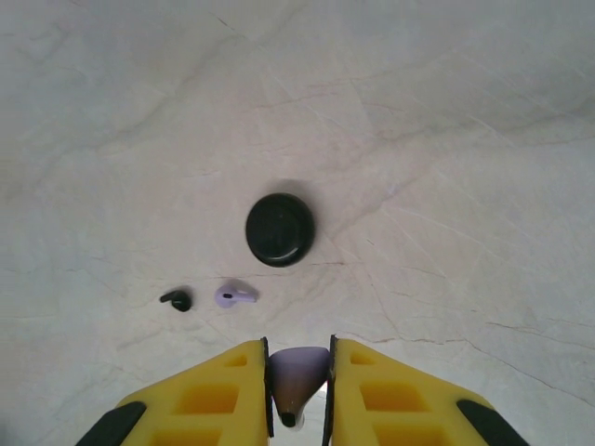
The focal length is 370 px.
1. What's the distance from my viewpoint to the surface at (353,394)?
~6.4 cm
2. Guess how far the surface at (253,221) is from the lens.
~24.4 cm
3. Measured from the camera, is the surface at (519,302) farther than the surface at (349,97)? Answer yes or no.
No
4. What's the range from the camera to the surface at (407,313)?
~21.8 cm
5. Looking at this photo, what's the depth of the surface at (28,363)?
~39.6 cm
